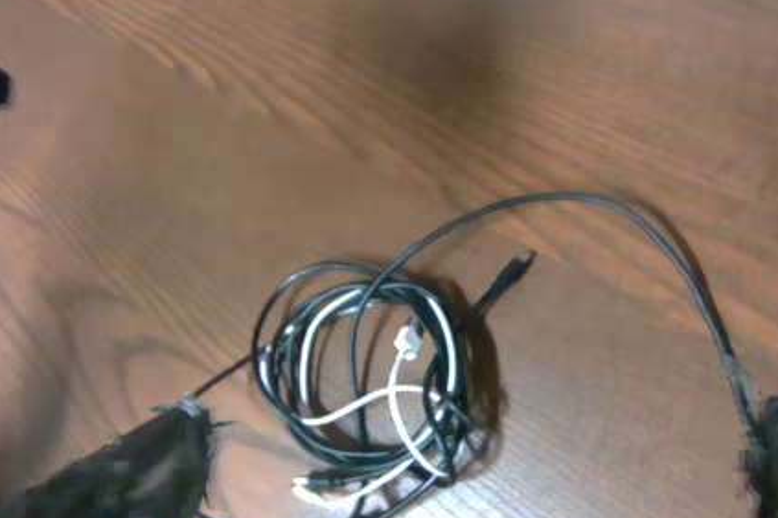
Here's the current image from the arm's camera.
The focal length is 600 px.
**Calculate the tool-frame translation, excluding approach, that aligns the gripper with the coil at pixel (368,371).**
left by 6.1cm and down by 15.9cm

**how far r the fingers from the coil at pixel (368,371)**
29.7cm

